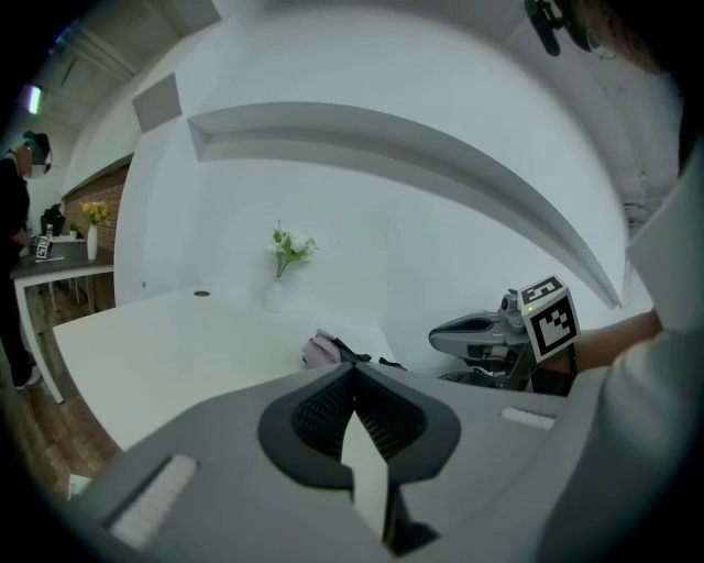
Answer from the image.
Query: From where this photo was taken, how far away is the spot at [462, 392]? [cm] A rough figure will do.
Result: 6 centimeters
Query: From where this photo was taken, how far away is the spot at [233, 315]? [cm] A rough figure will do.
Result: 45 centimeters
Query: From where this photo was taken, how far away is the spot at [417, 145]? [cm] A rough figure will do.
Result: 50 centimeters
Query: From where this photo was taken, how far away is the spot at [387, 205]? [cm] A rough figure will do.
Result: 57 centimeters
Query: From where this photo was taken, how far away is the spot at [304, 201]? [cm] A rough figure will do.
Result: 56 centimeters
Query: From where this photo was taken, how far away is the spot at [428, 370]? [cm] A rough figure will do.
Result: 68 centimeters
